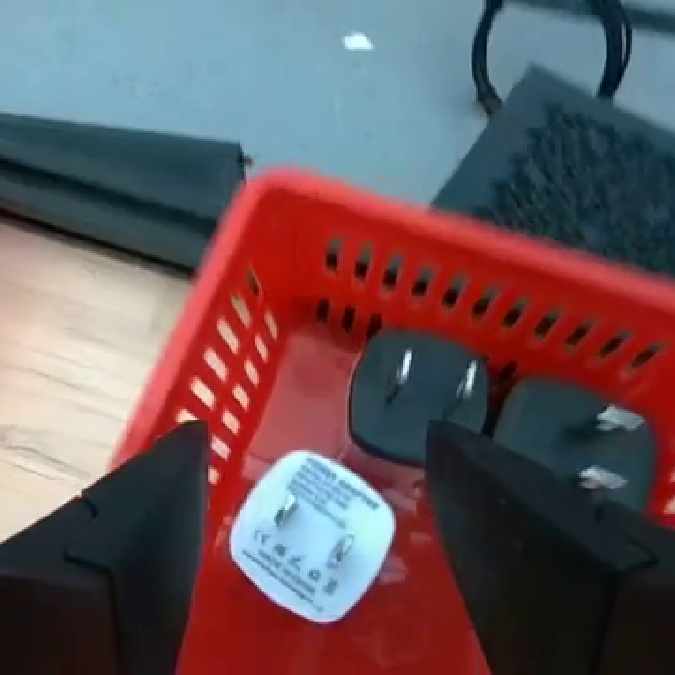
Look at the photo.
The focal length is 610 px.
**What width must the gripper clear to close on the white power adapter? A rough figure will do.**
3 centimetres.

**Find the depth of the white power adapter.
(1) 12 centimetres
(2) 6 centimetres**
(1)

